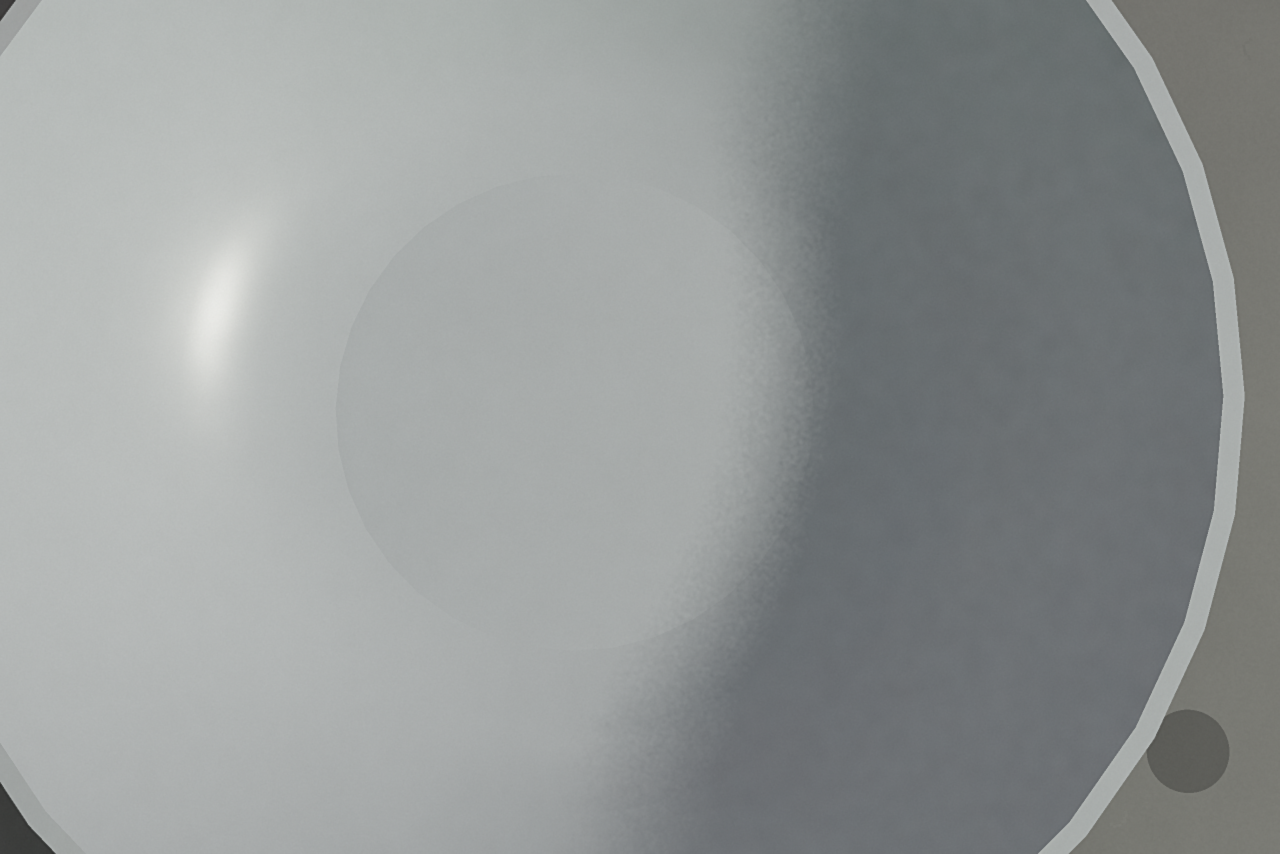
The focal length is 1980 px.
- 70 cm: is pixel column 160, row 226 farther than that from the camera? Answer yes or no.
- No.
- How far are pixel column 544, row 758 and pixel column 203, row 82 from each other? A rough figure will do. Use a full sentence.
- distance from pixel column 544, row 758 to pixel column 203, row 82 is roughly 12 cm
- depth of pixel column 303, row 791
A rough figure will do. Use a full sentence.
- In this image, the depth of pixel column 303, row 791 is roughly 31 cm.
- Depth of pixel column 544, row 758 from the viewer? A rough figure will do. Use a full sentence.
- Along the camera's viewing axis, pixel column 544, row 758 is 32 cm out.
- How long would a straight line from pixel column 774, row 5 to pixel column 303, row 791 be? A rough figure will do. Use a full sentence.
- A straight line from pixel column 774, row 5 to pixel column 303, row 791 would be 14 cm long.
